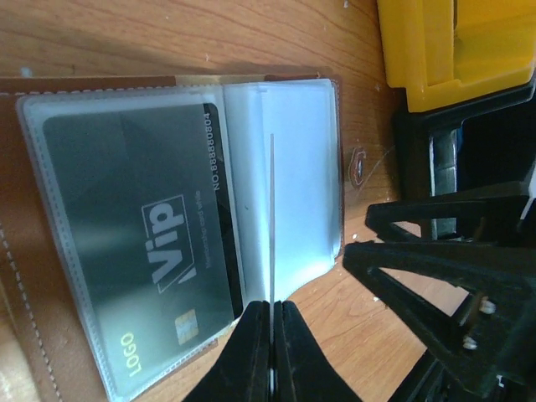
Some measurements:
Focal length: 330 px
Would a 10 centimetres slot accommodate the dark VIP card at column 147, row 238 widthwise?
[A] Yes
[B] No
[A] Yes
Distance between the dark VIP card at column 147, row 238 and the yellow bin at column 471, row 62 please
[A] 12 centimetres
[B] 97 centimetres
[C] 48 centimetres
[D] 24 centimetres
[D] 24 centimetres
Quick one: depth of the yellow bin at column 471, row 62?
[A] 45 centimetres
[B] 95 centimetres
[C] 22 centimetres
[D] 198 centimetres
[C] 22 centimetres
